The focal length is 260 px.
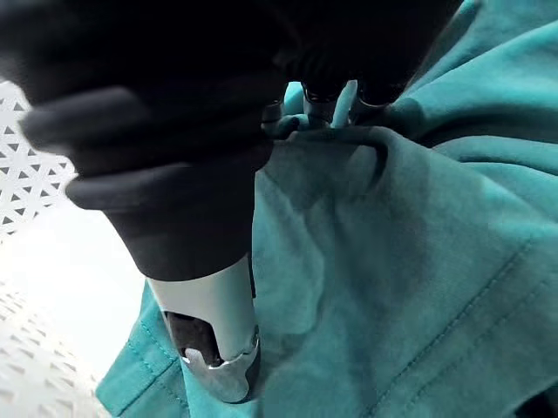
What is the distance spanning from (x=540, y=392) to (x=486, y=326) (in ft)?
0.077

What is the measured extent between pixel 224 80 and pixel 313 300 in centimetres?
7.8

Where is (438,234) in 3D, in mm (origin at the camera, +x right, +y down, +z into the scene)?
(50, 5, 79)

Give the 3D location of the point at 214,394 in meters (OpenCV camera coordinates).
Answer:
(-0.017, 0.054, 0.080)

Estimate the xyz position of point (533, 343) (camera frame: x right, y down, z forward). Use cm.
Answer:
(7.6, 3.7, 7.5)

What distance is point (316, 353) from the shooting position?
0.090 metres

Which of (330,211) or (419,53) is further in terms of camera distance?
(330,211)

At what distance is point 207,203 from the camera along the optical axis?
5.6 centimetres

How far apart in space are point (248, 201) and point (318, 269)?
1.97 inches

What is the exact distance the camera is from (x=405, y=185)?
86mm

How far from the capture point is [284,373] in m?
0.090

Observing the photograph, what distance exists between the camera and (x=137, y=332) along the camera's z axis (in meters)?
0.102

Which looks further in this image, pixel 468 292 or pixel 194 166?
pixel 468 292

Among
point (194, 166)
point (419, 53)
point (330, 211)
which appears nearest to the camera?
point (194, 166)

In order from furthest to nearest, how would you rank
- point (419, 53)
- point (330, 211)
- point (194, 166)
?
point (330, 211) > point (419, 53) > point (194, 166)

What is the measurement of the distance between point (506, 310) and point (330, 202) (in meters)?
0.063

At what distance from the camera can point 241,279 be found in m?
0.062

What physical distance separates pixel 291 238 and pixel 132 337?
7.4cm

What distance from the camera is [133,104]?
0.043m

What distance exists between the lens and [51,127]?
4.5 cm

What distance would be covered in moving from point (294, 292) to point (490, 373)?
6.4cm

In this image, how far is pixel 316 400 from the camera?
0.086m

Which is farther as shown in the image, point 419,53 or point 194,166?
point 419,53
